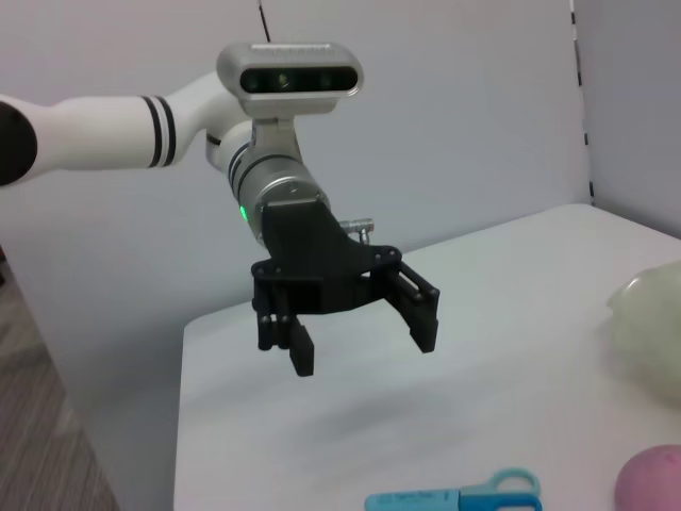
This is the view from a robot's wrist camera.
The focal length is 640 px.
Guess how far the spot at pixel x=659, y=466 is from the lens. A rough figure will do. The spot at pixel x=659, y=466 sits about 38 centimetres away.
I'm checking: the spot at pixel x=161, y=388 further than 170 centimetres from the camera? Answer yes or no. No.
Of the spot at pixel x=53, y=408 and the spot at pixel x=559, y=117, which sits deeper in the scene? The spot at pixel x=53, y=408, I'd say.
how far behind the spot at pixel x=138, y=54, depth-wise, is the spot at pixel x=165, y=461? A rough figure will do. The gap is 18 centimetres.
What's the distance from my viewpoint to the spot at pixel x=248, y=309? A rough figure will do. That's 87 centimetres.
